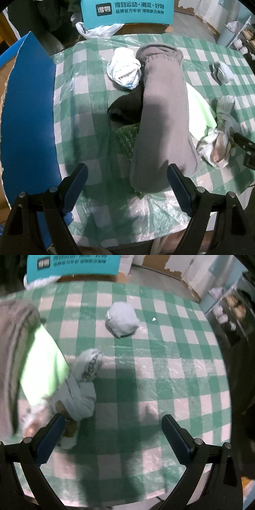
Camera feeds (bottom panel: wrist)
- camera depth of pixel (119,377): 17.3 centimeters
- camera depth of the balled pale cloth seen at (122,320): 15.2 centimeters
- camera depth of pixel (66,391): 11.2 centimeters
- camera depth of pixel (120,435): 15.0 centimeters
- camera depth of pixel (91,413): 11.7 centimeters
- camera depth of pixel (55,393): 11.1 centimeters
